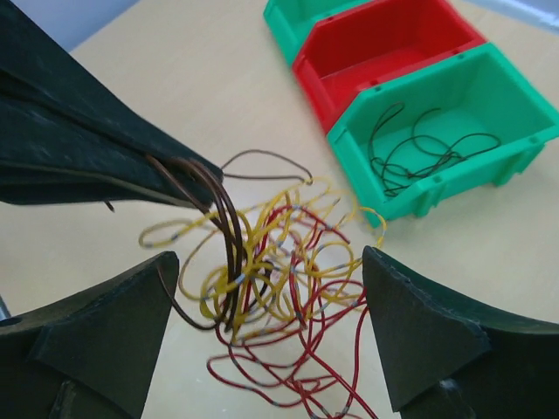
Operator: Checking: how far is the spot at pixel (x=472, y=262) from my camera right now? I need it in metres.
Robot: 0.33 m
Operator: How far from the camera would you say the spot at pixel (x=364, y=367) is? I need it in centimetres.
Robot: 31 cm
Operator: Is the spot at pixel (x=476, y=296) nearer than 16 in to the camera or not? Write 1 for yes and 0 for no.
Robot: 1
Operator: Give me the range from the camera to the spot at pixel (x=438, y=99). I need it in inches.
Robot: 15 in
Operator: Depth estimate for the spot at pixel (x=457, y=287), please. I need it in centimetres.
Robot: 32 cm
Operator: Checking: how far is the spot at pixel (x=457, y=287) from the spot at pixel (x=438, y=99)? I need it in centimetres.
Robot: 20 cm
